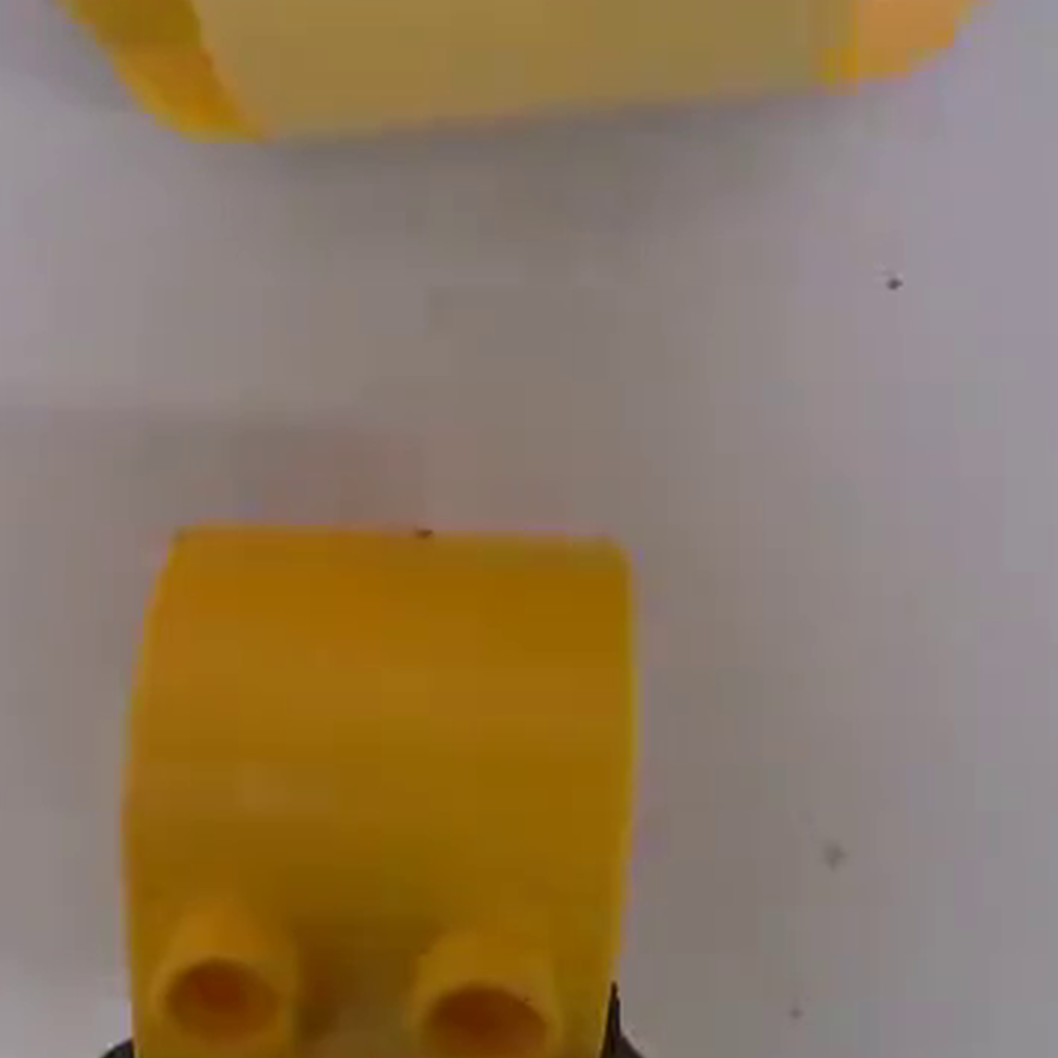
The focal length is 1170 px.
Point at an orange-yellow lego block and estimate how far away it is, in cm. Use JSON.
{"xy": [377, 830], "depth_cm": 7.4}
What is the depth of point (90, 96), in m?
0.092
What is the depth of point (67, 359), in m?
0.102
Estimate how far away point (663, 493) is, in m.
0.099
